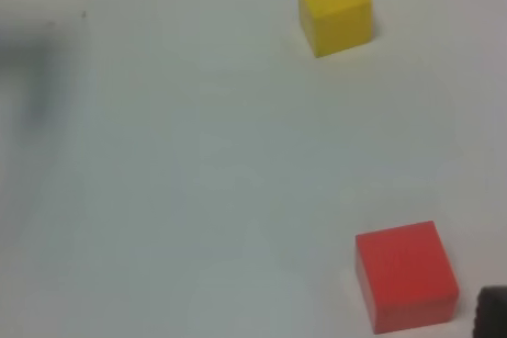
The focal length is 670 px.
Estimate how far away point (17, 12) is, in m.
0.52
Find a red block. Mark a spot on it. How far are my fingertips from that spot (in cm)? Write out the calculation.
Where the fingertips would meet: pixel (215, 326), depth ≈ 12.0 cm
Red block: pixel (403, 266), depth ≈ 31.1 cm
Ahead = object depth − fingertip depth = 31.1 − 12.0 = 19.1 cm
Right of the fingertips ≈ 9.1 cm
Down from the fingertips ≈ 1.9 cm
Distance = √(ahead² + right² + down²) = √(19.1² + 9.1² + 1.9²) = 21.2 cm
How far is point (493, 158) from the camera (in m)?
0.38
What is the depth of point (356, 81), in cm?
42.3
